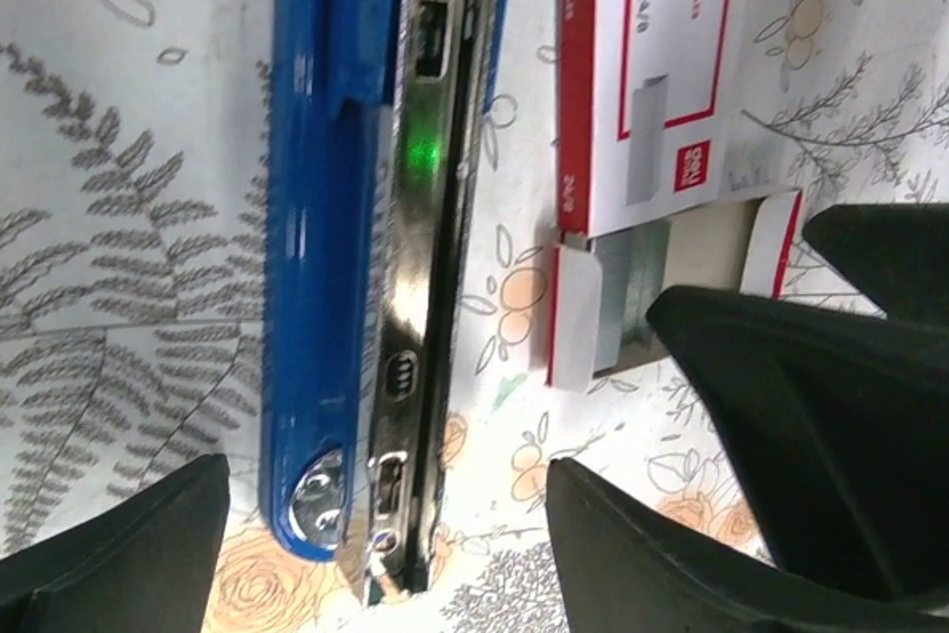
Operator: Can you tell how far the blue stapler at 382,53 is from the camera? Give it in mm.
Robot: ~102 mm.
